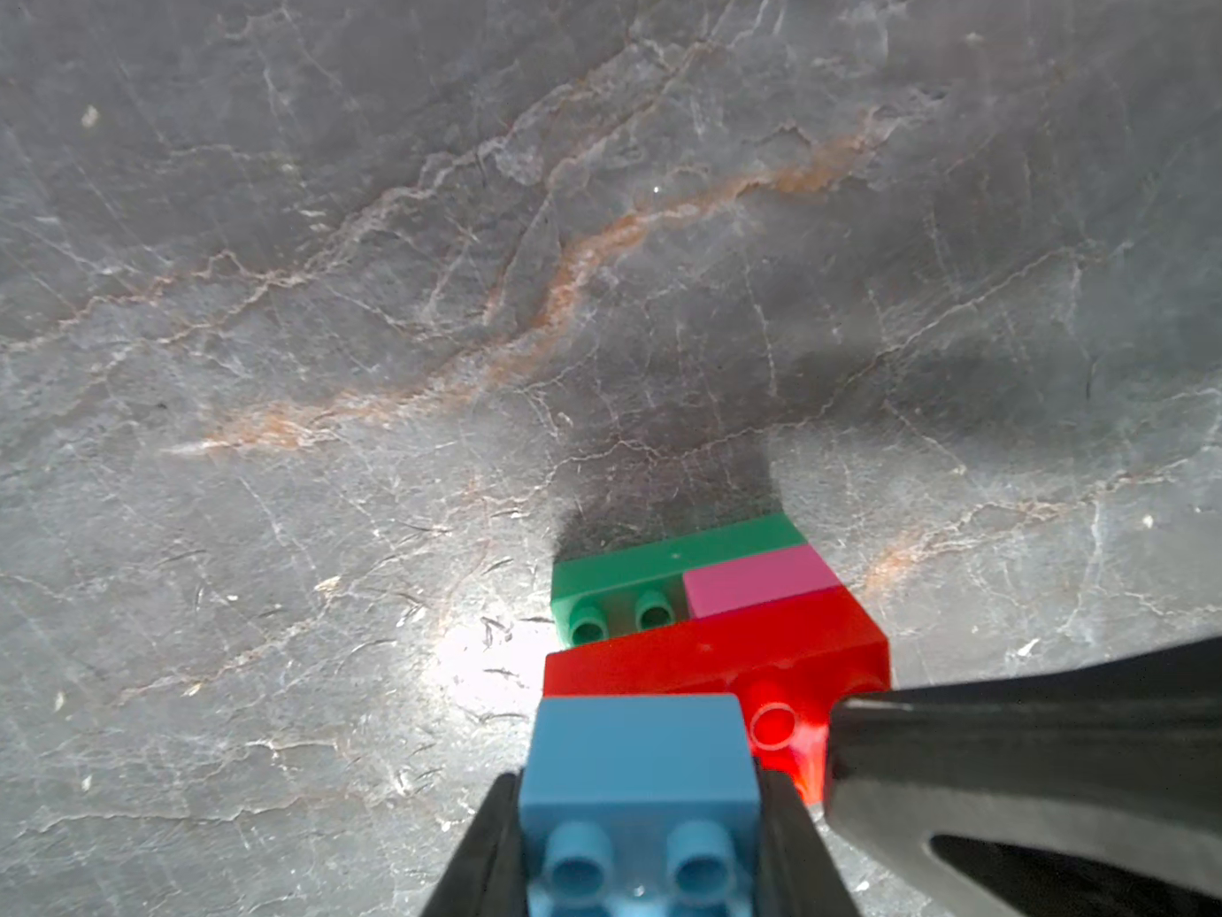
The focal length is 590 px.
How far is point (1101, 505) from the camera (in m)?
0.167
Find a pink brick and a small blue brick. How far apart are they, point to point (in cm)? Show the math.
Pink brick: at (733, 585), depth ≈ 13.5 cm
Small blue brick: at (639, 791), depth ≈ 8.0 cm
Difference across the image ≈ 2.8 cm
Depth difference = 13.5 − 8.0 = 5.5 cm
Straight-line distance = √(difference across the image² + depth difference²) = √(2.8² + 5.5²) = 6.2 cm
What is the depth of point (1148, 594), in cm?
17.7
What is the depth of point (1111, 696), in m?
0.082
